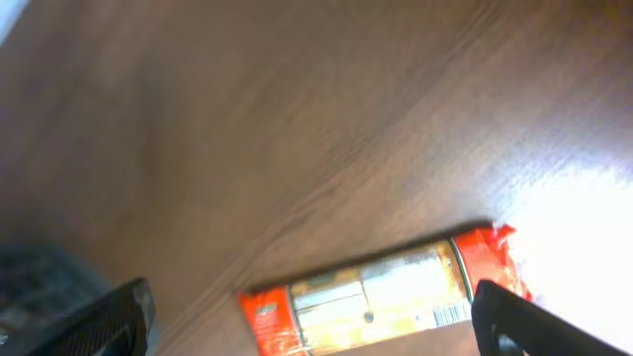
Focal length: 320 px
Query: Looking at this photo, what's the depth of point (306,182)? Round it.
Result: About 36cm.
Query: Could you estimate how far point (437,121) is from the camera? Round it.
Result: About 33cm.
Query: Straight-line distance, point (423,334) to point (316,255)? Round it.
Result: About 15cm.
